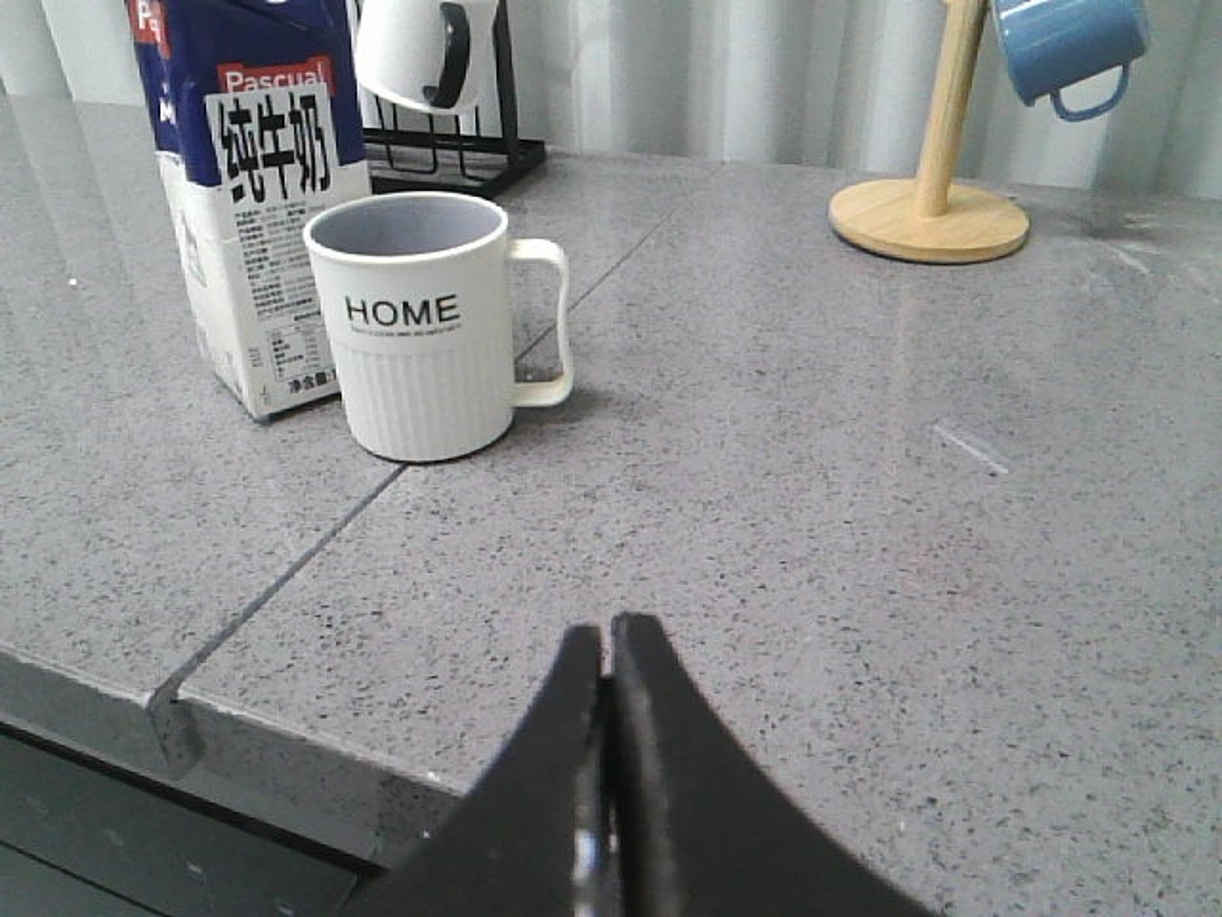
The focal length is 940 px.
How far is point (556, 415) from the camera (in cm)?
44.2
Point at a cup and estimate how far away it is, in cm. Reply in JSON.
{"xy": [419, 325], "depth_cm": 37.2}
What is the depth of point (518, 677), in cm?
30.4
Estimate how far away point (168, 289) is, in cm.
57.5
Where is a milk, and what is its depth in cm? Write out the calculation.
Location: (256, 209)
Edge pixels: (172, 215), (369, 179)
Size in pixels = sqrt((369 - 172)**2 + (215 - 179)**2) = 200 px
Actual size ~ 8.6 cm
Distance from the camera = focal length * actual size / size in pixels = 940 * 8.6 / 200 = 40.4 cm
